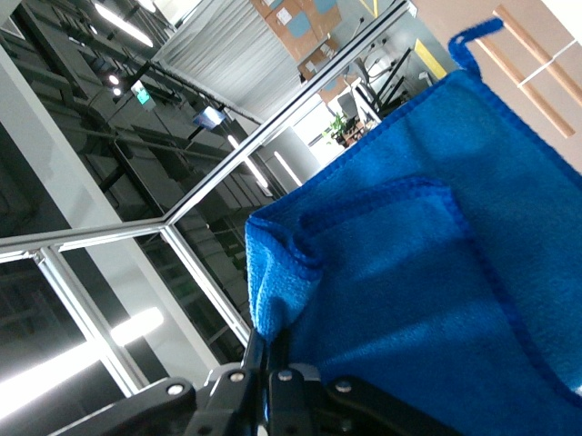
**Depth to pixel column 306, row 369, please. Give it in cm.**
12.9

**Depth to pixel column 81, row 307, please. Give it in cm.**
85.1

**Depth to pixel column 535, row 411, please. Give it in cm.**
12.7

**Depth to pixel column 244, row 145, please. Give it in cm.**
131.0

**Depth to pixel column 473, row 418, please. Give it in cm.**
12.9

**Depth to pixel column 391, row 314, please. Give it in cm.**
14.2

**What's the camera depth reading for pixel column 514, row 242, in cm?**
14.1

